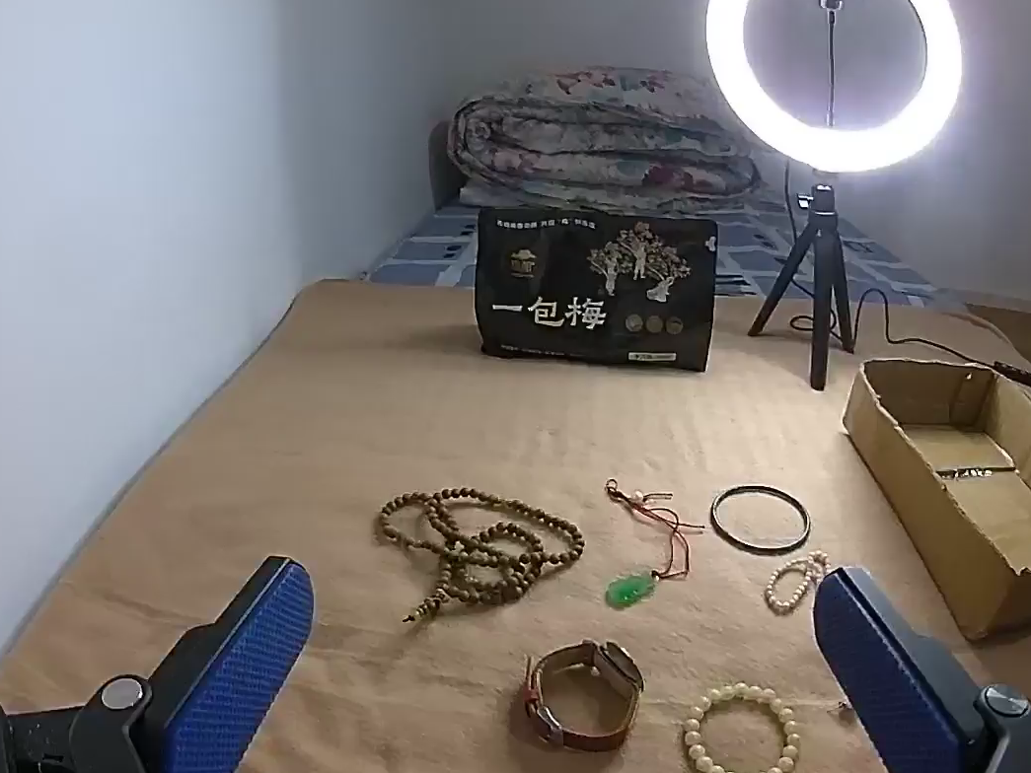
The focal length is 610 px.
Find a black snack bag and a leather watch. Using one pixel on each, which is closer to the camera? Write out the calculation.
Black snack bag: at (567, 285), depth ≈ 58.7 cm
Leather watch: at (612, 664), depth ≈ 28.1 cm
Comparison: 28.1 < 58.7
Closer to the camera: leather watch
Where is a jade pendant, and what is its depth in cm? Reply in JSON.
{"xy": [633, 588], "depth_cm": 34.5}
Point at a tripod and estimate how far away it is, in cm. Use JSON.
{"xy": [820, 236], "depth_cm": 56.7}
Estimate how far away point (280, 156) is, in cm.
63.2
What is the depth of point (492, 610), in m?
0.330
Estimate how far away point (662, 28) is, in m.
1.458
